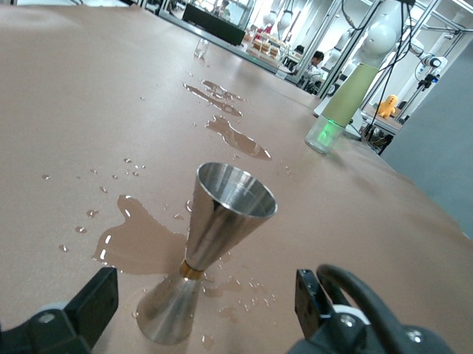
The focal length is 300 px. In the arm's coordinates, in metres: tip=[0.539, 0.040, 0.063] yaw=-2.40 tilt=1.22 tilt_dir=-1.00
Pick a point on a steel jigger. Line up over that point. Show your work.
Steel jigger: pixel (215, 221)
Going straight down, the gripper lands at: (206, 284)
Error right in the picture ≈ -0.010 m, after correcting for the viewing angle (in raw pixels, the point is right of the landing spot)
Error up in the picture ≈ 0.005 m
Picture right, in the arm's axes = (cos(yaw), sin(yaw)) = (cos(-2.40), sin(-2.40)) = (-0.737, -0.675)
Picture up, in the arm's axes = (-sin(yaw), cos(yaw)) = (0.675, -0.737)
Move = error right × picture right + error up × picture up = -0.010 × (-0.737, -0.675) + 0.005 × (0.675, -0.737) = (0.011, 0.003) m
Goal = tip + move = (0.539, 0.040) + (0.011, 0.003) = (0.550, 0.043) m
Length of the move = √(0.011² + 0.003²) = 0.011 m
Lined up already (within 0.02 m)? 0.011 < 0.02, so yes
